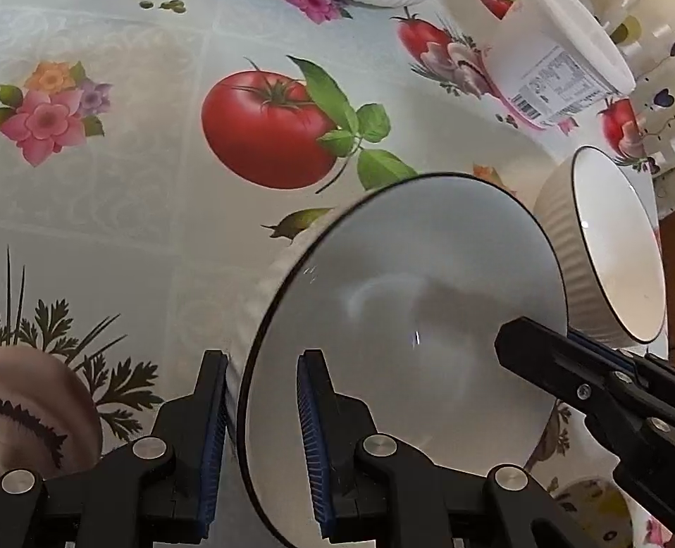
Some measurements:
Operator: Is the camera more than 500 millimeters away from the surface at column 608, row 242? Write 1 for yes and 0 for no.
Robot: 0
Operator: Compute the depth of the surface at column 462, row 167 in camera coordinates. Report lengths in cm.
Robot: 25.2 centimeters.
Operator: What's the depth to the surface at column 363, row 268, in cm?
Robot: It's 14.9 centimeters away.
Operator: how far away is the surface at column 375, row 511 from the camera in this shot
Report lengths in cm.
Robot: Maybe 7.0 centimeters.
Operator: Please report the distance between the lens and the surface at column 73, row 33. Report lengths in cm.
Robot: It's 16.2 centimeters away.
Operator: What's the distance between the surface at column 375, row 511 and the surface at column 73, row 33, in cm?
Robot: It comes to 23.2 centimeters.
